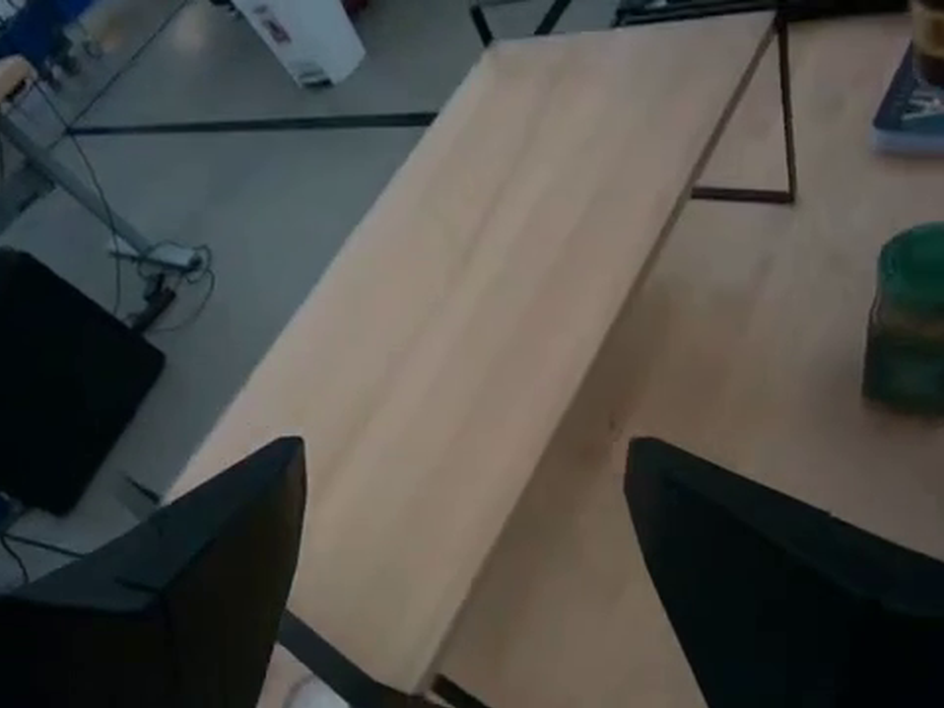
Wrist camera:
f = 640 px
fingertip-to-shelf plank located at (527, 296) lateral offset = 4.7 cm right
TCP lateral offset to the green-capped jar located at (933, 314) = 21.5 cm right
depth of the shelf plank located at (527, 296) = 32.2 cm
